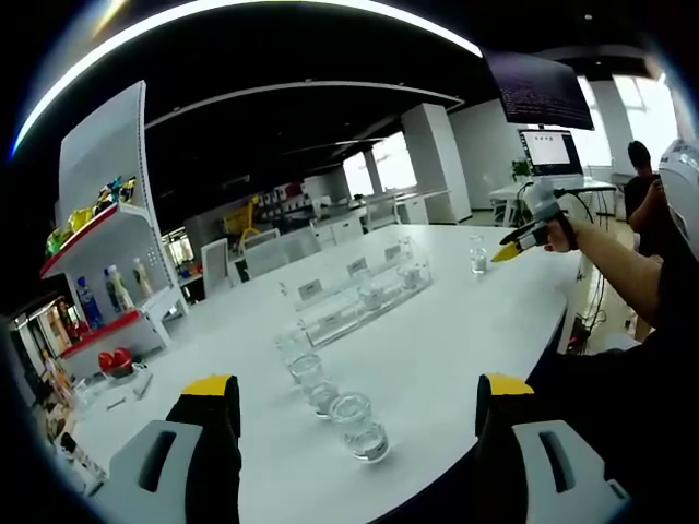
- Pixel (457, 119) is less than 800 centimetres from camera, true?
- Yes
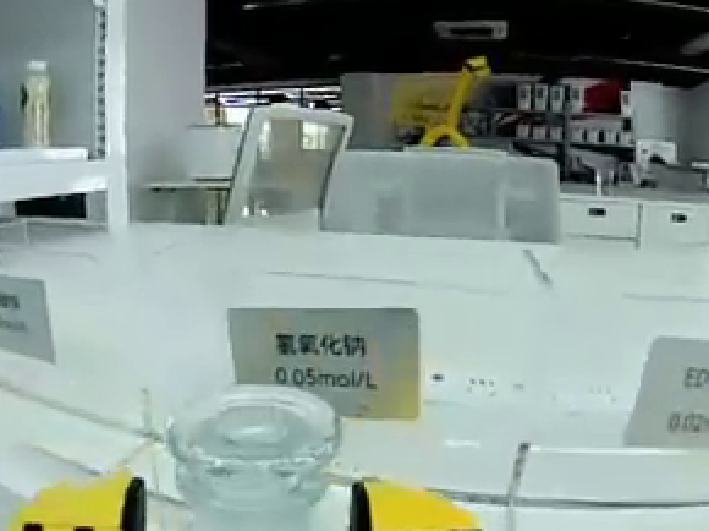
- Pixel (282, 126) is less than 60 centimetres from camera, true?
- No
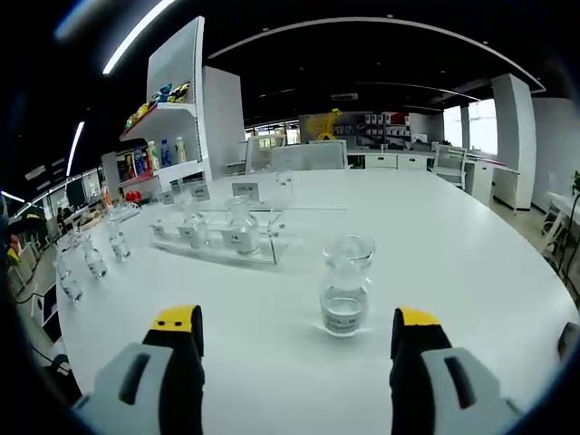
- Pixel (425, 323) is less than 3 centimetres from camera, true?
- No
